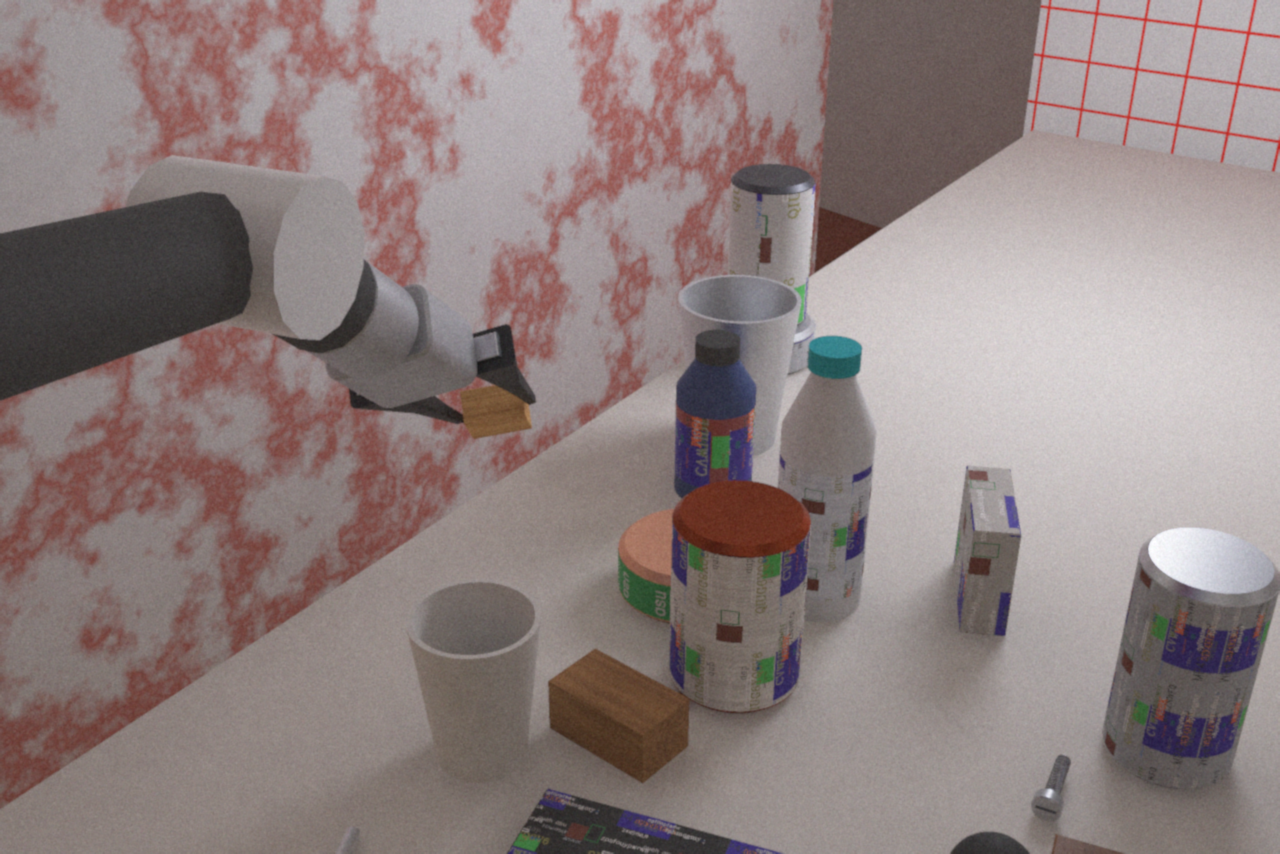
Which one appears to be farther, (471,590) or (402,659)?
(402,659)

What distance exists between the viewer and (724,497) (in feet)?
2.498

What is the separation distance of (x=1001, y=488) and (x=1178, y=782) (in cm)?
20.2

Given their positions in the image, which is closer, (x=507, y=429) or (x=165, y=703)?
(x=165, y=703)

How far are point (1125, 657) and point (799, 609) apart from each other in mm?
168

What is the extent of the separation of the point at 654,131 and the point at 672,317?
25.0cm

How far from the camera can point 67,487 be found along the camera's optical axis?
105.2cm

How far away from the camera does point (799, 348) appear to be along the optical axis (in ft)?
3.716

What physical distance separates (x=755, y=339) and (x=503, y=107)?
1.667 feet

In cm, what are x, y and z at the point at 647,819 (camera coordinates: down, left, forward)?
(19.0, -0.4, 67.8)

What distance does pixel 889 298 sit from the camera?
1.285m

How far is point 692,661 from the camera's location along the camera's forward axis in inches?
30.02

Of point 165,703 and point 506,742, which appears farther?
point 165,703

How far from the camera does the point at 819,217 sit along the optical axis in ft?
12.045

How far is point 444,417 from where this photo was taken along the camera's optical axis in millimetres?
870

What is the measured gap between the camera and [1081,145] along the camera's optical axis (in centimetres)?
170.4

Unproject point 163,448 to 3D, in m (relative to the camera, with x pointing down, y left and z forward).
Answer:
(0.017, 0.380, 1.119)
